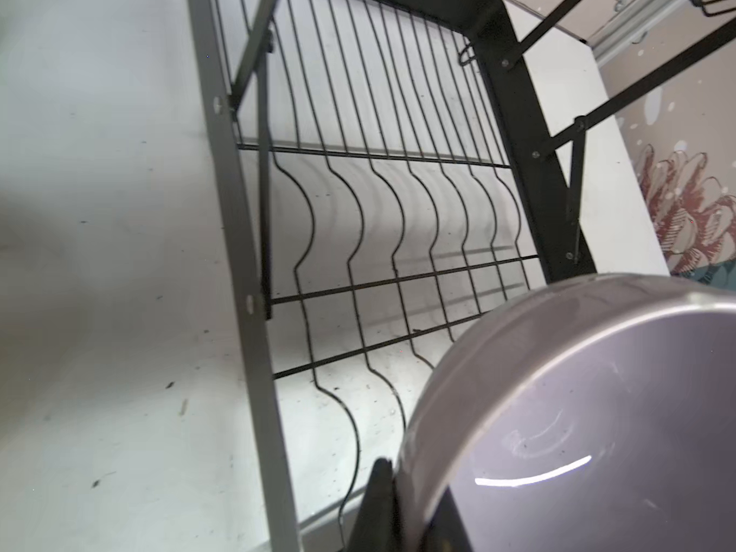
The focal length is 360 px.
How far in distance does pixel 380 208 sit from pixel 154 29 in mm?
178

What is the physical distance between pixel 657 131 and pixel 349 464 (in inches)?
28.41

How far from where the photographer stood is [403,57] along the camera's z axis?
0.334 m

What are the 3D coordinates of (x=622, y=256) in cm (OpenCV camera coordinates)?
(35.3, -2.6, 47.2)

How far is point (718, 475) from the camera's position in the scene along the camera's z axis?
0.316 feet

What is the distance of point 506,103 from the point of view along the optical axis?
0.355m

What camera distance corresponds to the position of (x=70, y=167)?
0.669ft

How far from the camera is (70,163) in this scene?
20.4 cm

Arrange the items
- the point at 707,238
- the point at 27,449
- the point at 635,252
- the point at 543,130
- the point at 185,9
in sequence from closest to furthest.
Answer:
the point at 27,449
the point at 185,9
the point at 543,130
the point at 635,252
the point at 707,238

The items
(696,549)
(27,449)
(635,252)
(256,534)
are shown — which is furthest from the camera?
(635,252)

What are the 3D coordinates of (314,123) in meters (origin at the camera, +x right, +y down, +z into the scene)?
(-0.037, -0.104, 0.268)

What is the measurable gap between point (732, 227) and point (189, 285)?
0.731m

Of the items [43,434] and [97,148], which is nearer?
[43,434]

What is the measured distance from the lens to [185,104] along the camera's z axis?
240mm

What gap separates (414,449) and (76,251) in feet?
0.652

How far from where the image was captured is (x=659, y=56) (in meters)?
0.577

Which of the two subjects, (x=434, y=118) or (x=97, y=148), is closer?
(x=97, y=148)

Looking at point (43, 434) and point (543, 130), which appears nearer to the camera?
point (43, 434)

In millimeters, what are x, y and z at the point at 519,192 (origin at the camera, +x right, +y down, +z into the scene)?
(153, -78, 350)

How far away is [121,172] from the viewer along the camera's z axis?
8.43 inches

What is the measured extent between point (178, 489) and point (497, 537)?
0.154 meters

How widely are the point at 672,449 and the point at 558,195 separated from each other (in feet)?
0.839

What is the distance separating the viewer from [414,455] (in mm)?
77
